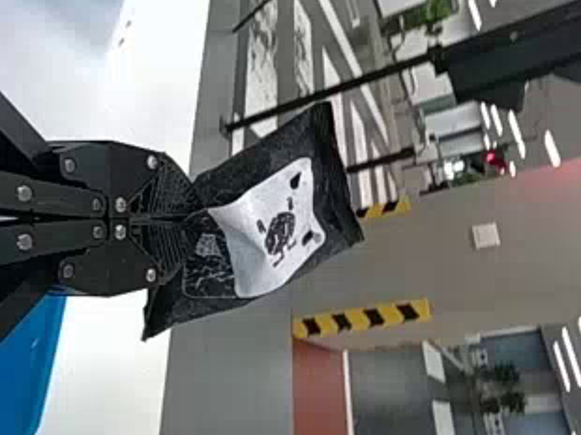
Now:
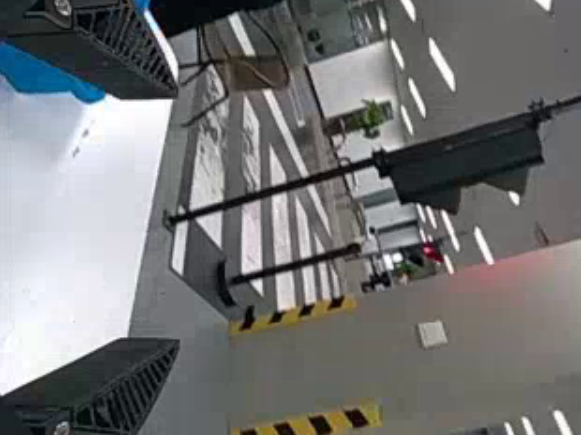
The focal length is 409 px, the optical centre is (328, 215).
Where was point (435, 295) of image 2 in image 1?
[494, 197]
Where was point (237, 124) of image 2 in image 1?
[287, 26]
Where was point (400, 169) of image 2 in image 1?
[460, 64]
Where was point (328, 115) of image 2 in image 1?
[387, 12]
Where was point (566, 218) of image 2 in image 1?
out of view
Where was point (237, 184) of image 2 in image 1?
[290, 90]
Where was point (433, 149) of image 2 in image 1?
[498, 37]
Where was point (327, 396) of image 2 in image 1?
[381, 292]
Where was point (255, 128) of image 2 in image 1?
[307, 30]
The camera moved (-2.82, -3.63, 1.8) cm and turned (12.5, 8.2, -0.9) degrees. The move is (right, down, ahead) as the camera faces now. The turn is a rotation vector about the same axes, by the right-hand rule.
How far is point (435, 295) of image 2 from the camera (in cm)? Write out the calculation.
Match in image 1: (494, 197)
Lens distortion: small
Without the rotation = (494, 197) rotated by (-12.5, -8.2, 0.9) degrees = (430, 288)
Disparity in y = 288 - 295 = -7 px, too small to triangulate
Depth ≈ 227.7 cm
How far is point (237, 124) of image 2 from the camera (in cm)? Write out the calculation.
Match in image 1: (287, 26)
Lens distortion: small
Without the rotation = (287, 26) rotated by (-12.5, -8.2, 0.9) degrees = (234, 122)
Disparity in x = 234 - 237 = -3 px, too small to triangulate
Depth ≈ 384.3 cm
